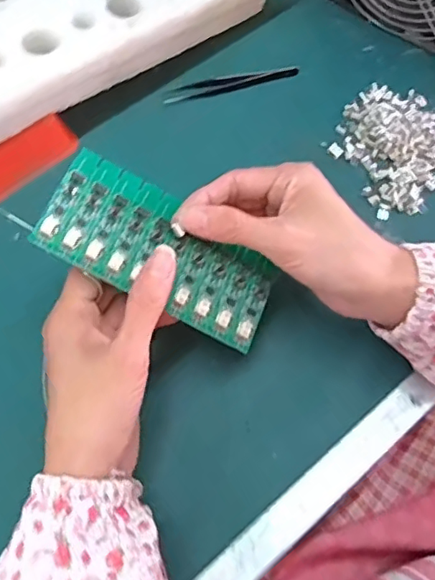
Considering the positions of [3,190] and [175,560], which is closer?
[175,560]

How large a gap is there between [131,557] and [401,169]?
0.31 m

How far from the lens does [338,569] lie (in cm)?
48.1

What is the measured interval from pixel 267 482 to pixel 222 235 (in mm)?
151

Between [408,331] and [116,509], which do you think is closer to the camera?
[116,509]

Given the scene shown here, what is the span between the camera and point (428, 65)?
45.8cm

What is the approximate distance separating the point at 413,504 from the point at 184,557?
0.21m

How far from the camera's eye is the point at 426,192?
41.9cm

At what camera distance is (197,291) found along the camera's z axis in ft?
1.09

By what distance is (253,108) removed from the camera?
465 mm

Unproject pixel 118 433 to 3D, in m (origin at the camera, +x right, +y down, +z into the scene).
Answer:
(-0.049, 0.066, 0.290)

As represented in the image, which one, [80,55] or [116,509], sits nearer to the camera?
[116,509]

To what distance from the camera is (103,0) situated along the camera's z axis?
1.232 ft

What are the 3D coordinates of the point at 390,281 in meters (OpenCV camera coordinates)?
(0.092, -0.008, 0.311)

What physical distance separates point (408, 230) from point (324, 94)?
0.466ft

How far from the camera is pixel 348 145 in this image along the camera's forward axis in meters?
0.43

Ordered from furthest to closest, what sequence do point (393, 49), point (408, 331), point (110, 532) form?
1. point (393, 49)
2. point (408, 331)
3. point (110, 532)

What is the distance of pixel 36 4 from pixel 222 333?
0.27 meters

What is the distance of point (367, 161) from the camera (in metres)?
0.43

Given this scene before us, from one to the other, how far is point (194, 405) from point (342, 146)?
22.4cm

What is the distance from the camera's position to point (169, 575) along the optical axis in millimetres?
338

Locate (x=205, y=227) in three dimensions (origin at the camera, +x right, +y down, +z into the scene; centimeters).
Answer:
(-0.7, -3.8, 31.4)

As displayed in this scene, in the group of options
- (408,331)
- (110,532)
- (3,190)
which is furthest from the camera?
(3,190)
